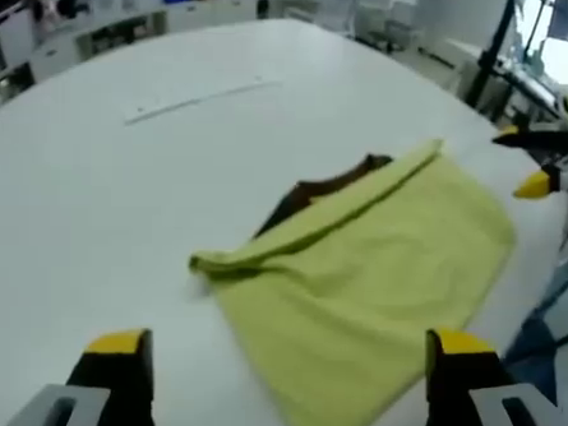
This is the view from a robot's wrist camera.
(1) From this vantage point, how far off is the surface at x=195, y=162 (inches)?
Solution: 12.5 in.
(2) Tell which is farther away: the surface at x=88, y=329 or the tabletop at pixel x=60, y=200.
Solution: The tabletop at pixel x=60, y=200.
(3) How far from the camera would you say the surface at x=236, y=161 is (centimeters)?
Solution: 32.3 cm.
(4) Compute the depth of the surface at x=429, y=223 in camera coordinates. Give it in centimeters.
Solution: 27.3 cm.
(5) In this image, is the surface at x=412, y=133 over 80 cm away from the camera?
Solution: No.
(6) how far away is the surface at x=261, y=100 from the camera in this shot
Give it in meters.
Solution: 0.429 m.
